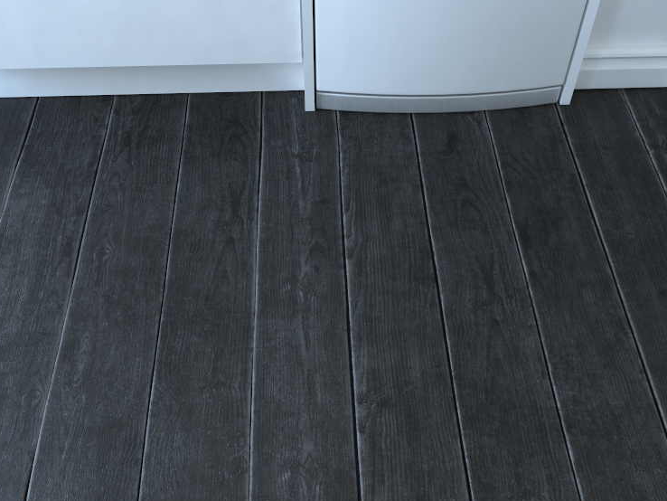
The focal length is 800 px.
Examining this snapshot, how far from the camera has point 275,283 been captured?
1.54m

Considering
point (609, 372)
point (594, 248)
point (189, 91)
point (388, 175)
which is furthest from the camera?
point (189, 91)

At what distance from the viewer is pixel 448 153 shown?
175 cm

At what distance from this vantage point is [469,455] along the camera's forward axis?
1.34 metres

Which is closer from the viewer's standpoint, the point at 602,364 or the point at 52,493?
the point at 52,493

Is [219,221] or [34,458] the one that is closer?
[34,458]

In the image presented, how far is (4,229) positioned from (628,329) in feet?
4.02

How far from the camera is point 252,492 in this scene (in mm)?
1308

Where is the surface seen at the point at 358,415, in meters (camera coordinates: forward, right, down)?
(1.38, 0.04, 0.28)

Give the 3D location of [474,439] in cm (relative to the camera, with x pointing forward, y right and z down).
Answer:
(136, 24, 31)

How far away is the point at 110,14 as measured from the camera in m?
1.59

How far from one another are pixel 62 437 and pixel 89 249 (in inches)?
15.0

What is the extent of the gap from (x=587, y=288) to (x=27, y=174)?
118cm

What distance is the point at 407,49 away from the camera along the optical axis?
166 cm

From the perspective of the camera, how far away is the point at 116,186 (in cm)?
168

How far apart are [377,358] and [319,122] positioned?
612mm

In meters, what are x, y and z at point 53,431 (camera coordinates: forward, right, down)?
(1.37, -0.46, 0.29)

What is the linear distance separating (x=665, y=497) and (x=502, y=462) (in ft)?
0.85

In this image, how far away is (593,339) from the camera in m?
1.47

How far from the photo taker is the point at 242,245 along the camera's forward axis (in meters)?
1.59

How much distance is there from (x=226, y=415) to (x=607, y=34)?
3.87 ft

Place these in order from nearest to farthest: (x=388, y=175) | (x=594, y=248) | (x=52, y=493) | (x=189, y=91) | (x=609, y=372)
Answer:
(x=52, y=493) → (x=609, y=372) → (x=594, y=248) → (x=388, y=175) → (x=189, y=91)

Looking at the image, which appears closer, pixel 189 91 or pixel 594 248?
pixel 594 248
